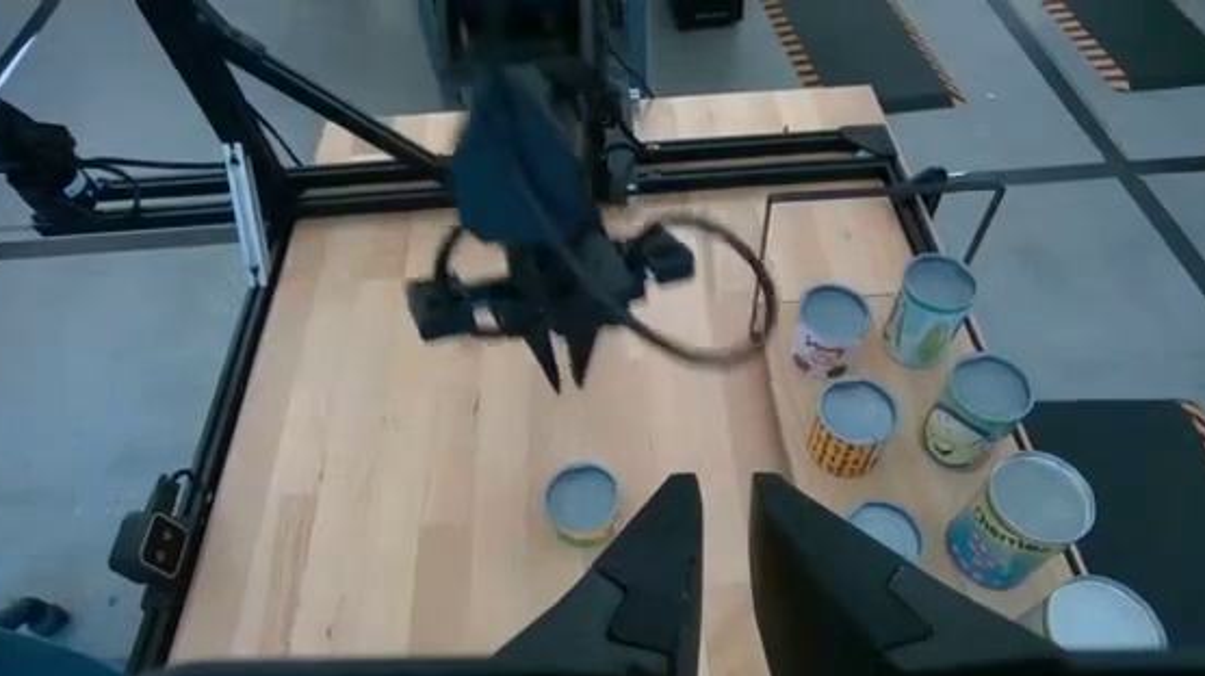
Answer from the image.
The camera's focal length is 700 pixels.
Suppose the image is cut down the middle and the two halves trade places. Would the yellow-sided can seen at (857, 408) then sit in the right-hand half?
no
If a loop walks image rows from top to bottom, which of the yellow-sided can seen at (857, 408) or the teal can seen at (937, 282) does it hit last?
the yellow-sided can
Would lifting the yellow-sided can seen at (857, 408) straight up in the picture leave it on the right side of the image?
yes
